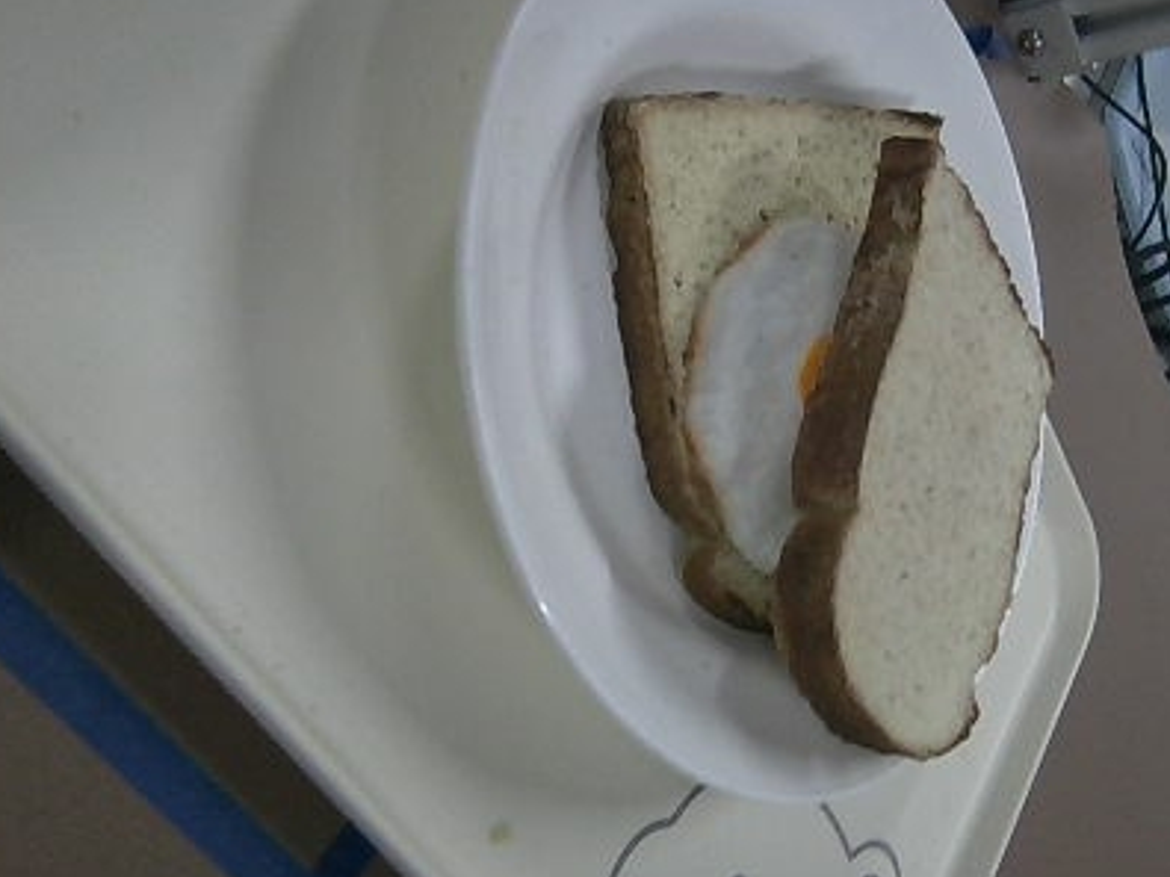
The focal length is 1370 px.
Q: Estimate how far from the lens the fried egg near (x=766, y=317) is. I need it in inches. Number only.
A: 11.0
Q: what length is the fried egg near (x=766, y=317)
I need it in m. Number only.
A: 0.064
